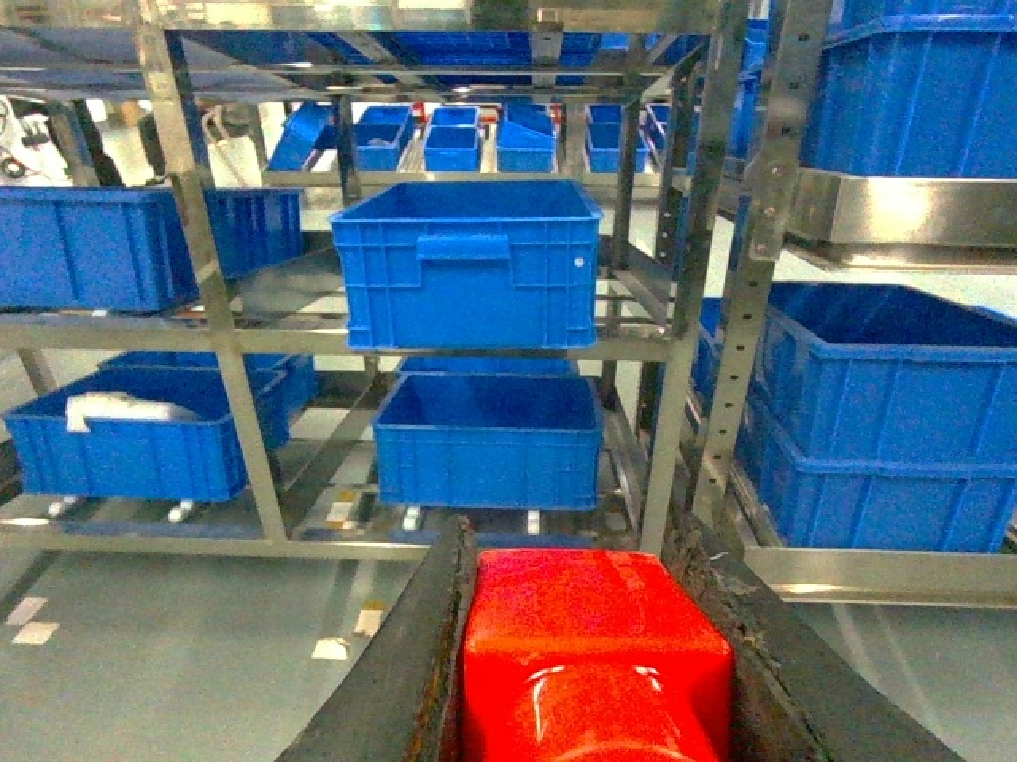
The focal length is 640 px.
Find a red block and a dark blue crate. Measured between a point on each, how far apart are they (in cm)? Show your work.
Red block: at (595, 662), depth ≈ 7.2 cm
Dark blue crate: at (828, 504), depth ≈ 94.5 cm
Offset in the image plane ≈ 47.3 cm
Depth offset = 94.5 − 7.2 = 87.3 cm
Total distance = √(offset in the image plane² + depth offset²) = √(47.3² + 87.3²) = 99.3 cm
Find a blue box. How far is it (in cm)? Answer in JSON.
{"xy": [124, 459], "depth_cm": 119.3}
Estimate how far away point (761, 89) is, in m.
0.761
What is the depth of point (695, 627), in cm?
7.5
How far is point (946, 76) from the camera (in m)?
0.626
